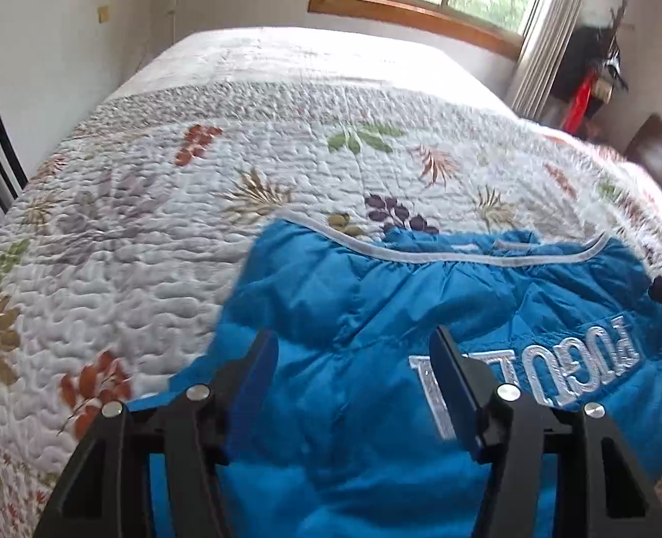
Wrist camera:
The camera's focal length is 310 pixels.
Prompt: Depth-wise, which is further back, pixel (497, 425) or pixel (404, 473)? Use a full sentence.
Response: Depth comparison of pixel (497, 425) and pixel (404, 473): the farther is pixel (404, 473).

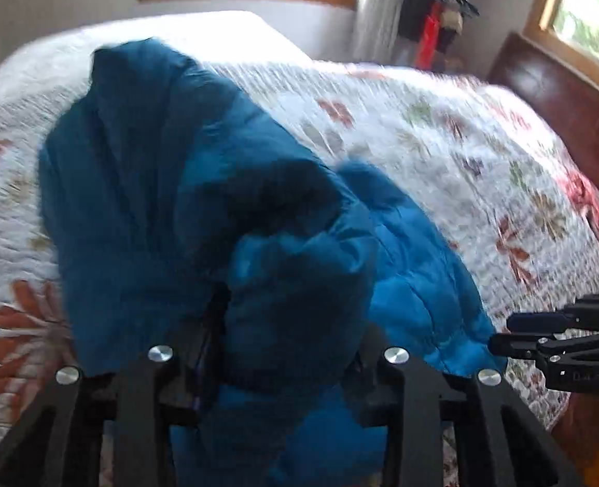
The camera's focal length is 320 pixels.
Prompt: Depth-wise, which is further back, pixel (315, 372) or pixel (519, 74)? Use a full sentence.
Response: Depth comparison of pixel (315, 372) and pixel (519, 74): the farther is pixel (519, 74).

